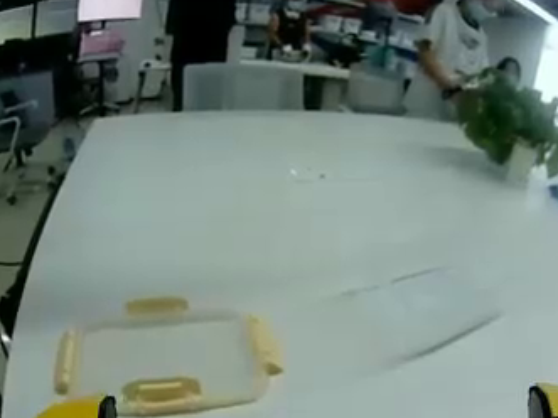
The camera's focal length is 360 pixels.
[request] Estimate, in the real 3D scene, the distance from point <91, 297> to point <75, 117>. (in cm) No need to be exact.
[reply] 421 cm
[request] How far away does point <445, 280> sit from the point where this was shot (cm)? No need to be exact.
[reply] 42 cm
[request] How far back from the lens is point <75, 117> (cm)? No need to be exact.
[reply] 369 cm
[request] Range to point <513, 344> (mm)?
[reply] 317 mm
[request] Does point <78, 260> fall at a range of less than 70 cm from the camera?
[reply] yep
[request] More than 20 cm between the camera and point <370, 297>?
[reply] yep
